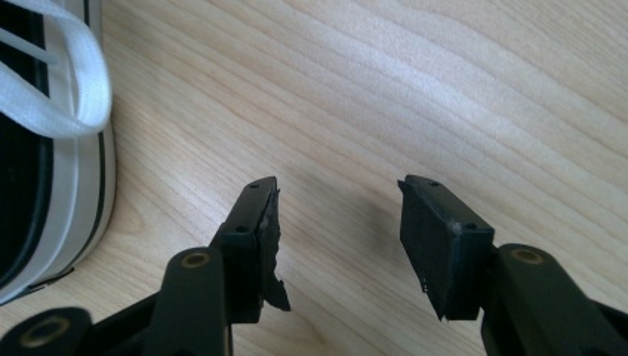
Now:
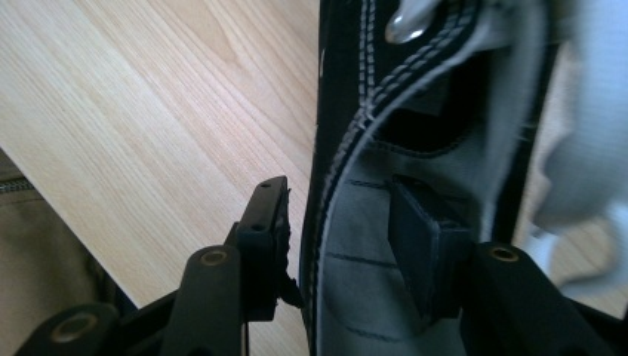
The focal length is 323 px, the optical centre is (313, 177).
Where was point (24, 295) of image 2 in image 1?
out of view
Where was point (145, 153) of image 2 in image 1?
out of view
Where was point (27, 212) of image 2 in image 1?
out of view
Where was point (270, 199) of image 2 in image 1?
on the gripper
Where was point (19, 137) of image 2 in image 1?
out of view
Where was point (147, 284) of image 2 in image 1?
out of view
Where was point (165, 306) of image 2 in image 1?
on the gripper
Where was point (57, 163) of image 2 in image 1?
out of view
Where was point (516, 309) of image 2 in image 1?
on the gripper
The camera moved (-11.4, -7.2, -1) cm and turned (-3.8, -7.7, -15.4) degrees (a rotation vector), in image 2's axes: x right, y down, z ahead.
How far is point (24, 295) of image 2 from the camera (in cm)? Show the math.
Match in image 1: out of view, so can't triangulate
Depth by eye ≈ 18.4 cm
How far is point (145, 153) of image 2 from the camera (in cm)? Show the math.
Match in image 1: out of view, so can't triangulate
Depth by eye ≈ 15.4 cm
